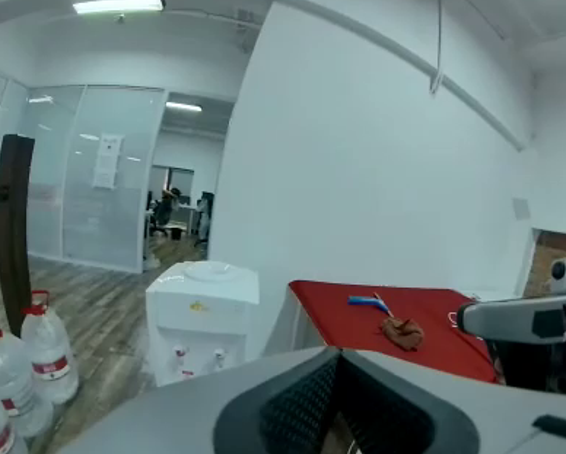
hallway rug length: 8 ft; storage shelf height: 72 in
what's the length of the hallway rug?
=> the hallway rug is 8 ft long.
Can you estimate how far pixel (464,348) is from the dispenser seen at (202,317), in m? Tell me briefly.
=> roughly 0.851m
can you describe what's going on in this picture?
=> it's a wide view of an office-like room with white walls, a wood-look floor and a frosted glass partition. a white water dispenser stands near a table covered in red, with big plastic bottles on the floor to the left. the gripper's dark jaws show at the bottom, and there's another workspace through the doorway.
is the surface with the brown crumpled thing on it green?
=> no, it's red.
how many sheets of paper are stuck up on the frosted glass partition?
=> there looks to be one white sheet on the glass.
